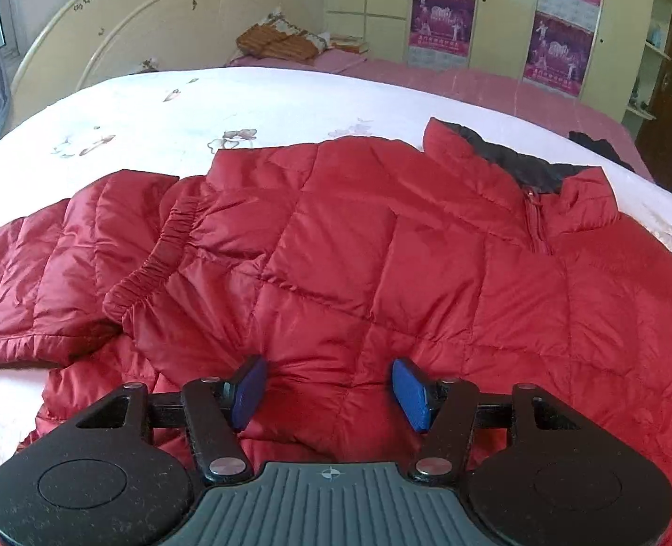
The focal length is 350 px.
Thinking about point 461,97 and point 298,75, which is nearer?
point 298,75

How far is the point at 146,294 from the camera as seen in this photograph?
15.7cm

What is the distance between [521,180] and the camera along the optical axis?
251mm

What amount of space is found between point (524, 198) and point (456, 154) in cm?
5.9

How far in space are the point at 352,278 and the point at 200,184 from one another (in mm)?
134

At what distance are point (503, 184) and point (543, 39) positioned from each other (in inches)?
82.14

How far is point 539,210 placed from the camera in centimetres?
22.4

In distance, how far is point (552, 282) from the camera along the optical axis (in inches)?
6.88

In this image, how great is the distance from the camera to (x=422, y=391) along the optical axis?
0.314 ft

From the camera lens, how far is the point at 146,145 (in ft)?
1.015

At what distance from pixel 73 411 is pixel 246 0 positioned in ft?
5.699

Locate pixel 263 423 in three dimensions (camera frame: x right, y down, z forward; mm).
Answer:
(-29, 60, 130)

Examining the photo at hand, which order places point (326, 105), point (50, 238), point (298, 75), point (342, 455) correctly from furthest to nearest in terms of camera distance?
point (298, 75)
point (326, 105)
point (50, 238)
point (342, 455)

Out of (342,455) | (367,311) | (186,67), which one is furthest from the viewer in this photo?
(186,67)

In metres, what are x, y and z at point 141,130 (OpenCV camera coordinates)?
(-0.221, -0.163, 0.334)

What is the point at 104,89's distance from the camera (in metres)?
0.492

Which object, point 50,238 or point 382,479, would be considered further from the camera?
point 50,238

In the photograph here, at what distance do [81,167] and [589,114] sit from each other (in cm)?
182.0

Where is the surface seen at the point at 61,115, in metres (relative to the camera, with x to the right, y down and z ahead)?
(-0.480, -0.278, 0.430)

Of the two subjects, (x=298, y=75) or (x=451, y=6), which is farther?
(x=451, y=6)

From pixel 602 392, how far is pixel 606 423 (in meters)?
0.017

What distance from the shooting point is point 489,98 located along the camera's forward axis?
1.151 m

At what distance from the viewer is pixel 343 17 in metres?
1.844
